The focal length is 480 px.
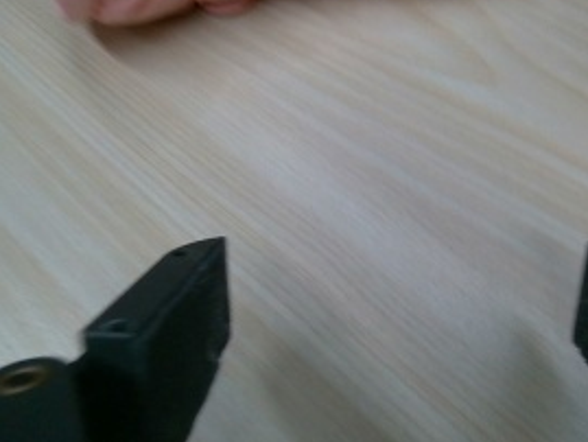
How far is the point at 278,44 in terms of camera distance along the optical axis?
0.544ft

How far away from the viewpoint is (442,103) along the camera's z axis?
145mm

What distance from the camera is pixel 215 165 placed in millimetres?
146

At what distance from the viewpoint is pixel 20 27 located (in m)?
0.185

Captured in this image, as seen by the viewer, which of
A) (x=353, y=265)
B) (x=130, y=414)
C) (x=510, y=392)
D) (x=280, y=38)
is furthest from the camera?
(x=280, y=38)

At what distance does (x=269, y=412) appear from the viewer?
0.364ft

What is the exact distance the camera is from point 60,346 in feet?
0.413

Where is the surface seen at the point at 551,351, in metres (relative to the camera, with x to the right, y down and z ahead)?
(0.062, 0.031, 0.107)

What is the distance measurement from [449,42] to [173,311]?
133mm

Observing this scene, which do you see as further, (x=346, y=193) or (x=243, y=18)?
(x=243, y=18)

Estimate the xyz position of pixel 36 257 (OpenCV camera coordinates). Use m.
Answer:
(-0.070, 0.010, 0.139)

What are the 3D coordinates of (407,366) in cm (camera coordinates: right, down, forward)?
(2.7, 3.5, 11.1)

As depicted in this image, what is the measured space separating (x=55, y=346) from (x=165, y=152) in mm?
61

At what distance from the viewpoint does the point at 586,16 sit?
0.155 meters

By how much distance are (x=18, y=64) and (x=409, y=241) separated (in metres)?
0.147

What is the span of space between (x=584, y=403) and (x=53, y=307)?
0.134 metres

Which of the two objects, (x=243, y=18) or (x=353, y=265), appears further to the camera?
(x=243, y=18)

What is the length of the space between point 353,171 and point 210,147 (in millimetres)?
44

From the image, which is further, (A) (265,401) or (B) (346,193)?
(B) (346,193)

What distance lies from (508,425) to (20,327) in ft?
0.402

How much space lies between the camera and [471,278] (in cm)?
11.8

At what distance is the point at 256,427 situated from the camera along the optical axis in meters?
0.110

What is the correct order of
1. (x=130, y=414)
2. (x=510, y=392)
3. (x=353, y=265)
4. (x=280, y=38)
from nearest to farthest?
(x=130, y=414), (x=510, y=392), (x=353, y=265), (x=280, y=38)
